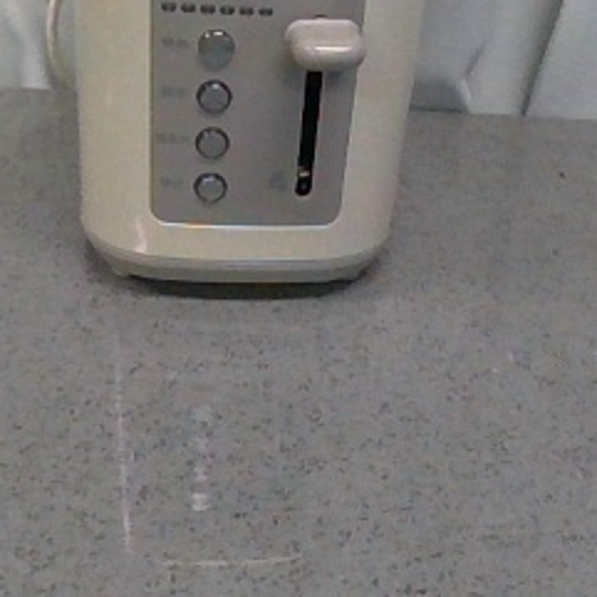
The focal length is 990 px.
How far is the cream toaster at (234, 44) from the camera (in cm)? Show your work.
Actual size ≈ 14.3 cm
Endpoints: (78, 44), (414, 44)
Size in the image = 414 - 78 = 336 px
Distance = focal length × actual size / size in the image = 990 × 14.3 / 336 = 42.1 cm
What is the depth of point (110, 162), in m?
0.440
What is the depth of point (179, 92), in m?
0.415
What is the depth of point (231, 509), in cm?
36.7
